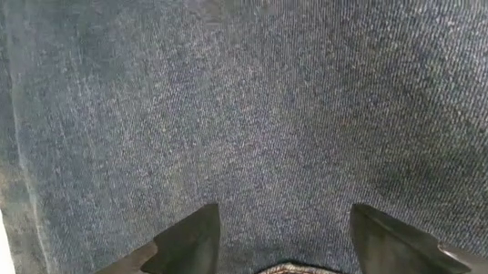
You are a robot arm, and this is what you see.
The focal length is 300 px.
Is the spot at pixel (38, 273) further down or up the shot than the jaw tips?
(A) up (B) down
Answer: B
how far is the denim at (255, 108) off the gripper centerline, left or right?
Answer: 11 mm left
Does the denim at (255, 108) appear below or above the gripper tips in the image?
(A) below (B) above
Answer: B
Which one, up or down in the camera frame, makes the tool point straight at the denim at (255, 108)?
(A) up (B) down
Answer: A
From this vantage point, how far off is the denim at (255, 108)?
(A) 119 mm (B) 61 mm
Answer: A
